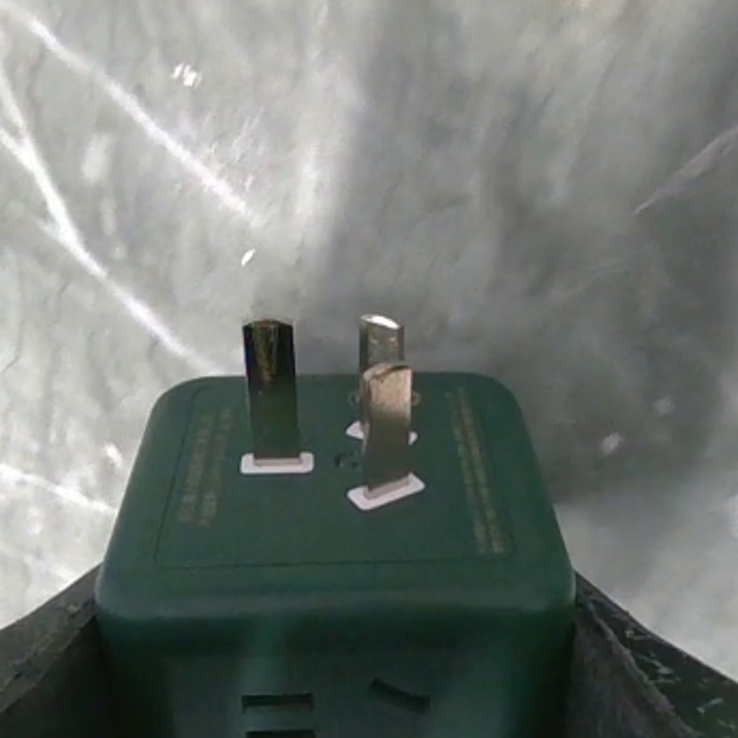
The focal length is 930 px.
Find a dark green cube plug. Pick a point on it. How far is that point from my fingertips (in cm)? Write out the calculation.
Where the fingertips would meet: pixel (355, 572), depth ≈ 14.9 cm
Dark green cube plug: pixel (336, 634), depth ≈ 10.3 cm
Ahead = object depth - fingertip depth = 10.3 - 14.9 = -4.6 cm
Right of the fingertips ≈ 0.0 cm
Down from the fingertips ≈ 0.2 cm
Total distance = √(ahead² + right² + down²) = √((-4.6)² + 0.0² + 0.2²) = 4.6 cm
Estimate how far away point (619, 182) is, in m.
0.133
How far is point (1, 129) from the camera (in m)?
0.159
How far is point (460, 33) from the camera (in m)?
0.129
